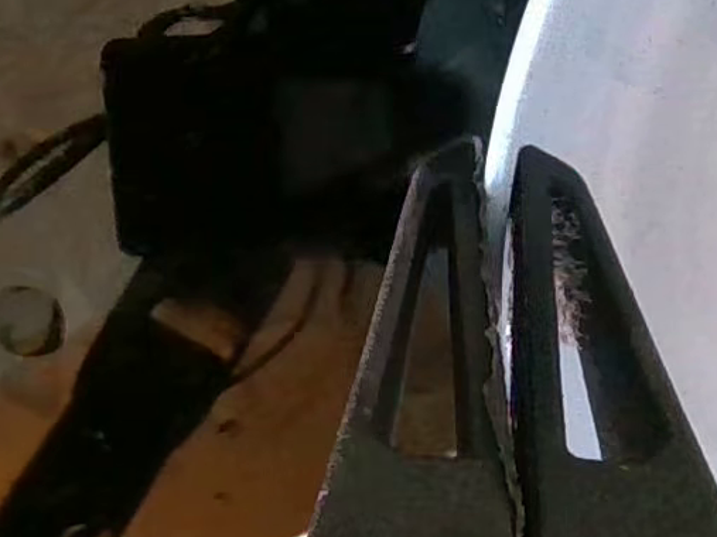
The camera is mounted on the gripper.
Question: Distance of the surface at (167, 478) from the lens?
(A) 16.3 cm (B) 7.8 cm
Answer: (A)

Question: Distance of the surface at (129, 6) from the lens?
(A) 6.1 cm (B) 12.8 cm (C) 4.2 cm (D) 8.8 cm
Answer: (B)

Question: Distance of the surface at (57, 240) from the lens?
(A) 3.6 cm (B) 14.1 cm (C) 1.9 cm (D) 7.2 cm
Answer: (B)

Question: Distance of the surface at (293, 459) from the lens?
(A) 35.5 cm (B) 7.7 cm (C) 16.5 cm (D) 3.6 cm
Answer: (C)

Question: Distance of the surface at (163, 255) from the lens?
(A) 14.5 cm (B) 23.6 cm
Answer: (A)

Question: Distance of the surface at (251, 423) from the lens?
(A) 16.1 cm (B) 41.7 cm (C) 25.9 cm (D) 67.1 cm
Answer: (A)

